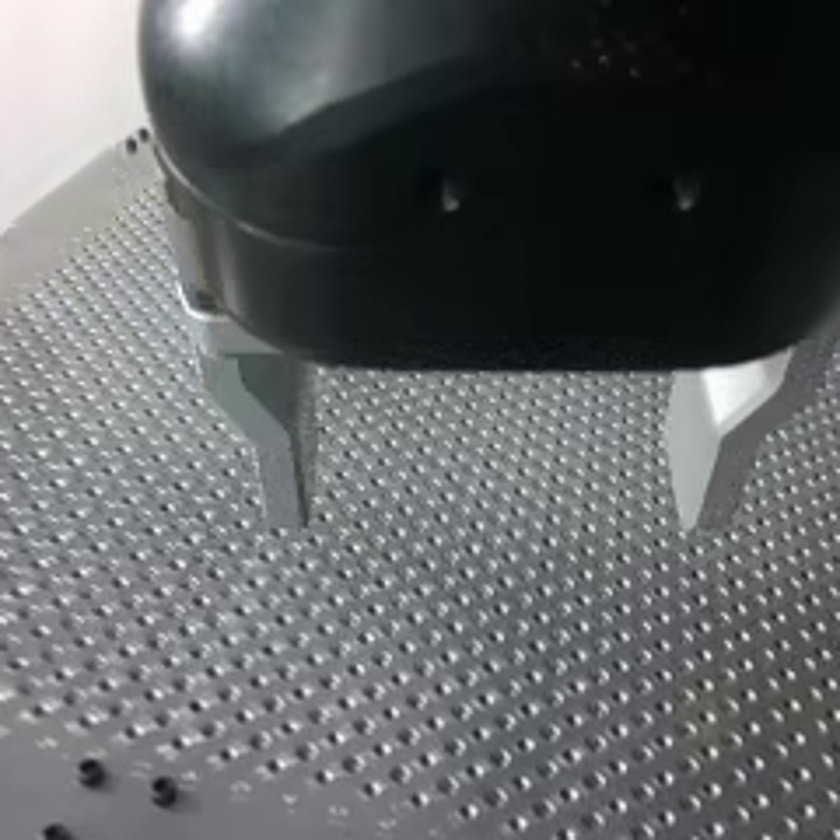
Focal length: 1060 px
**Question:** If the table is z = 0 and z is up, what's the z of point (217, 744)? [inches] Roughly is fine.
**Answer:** It's 0 inches up.

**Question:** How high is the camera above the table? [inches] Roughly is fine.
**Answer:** The camera is at 14 inches.

